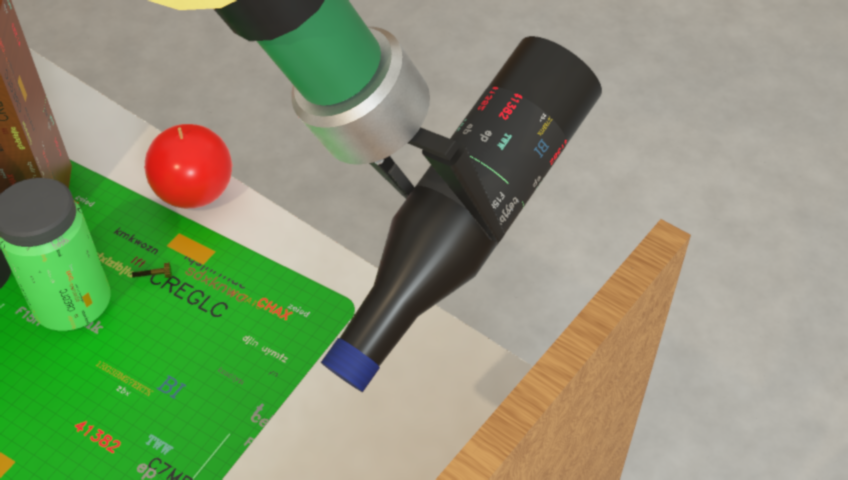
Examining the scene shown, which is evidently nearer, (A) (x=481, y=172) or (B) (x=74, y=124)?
(A) (x=481, y=172)

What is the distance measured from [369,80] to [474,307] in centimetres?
110.2

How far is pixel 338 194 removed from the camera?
1740 millimetres

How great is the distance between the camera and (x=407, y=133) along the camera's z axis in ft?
1.735

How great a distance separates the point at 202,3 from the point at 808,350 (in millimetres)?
1311

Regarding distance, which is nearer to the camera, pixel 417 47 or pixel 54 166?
pixel 54 166

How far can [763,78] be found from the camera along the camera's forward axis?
192.1 centimetres

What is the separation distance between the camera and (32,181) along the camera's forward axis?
0.758 m

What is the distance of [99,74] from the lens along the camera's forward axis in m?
1.933

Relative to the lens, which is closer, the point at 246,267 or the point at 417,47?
the point at 246,267

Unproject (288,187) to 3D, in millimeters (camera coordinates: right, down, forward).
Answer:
(-223, -86, 1750)

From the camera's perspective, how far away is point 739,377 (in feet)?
4.952

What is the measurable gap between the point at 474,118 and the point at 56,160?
1.369 ft

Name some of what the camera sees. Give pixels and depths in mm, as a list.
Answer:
- bolt (155, 272): 841 mm
- jar (52, 254): 744 mm

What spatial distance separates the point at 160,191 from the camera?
2.822 ft

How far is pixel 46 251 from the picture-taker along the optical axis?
74.0 cm

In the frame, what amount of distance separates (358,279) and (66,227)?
22.7 cm

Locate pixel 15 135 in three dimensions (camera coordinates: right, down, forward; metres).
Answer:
(-0.306, -0.078, 0.796)
